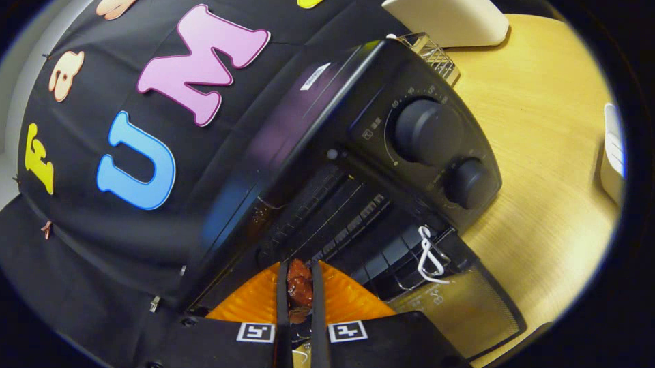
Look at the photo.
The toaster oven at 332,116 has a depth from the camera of 96 millimetres.
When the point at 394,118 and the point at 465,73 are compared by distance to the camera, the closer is the point at 394,118.
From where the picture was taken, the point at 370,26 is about 527 millimetres away.
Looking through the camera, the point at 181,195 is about 601 millimetres away.
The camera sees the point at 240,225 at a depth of 115 millimetres.
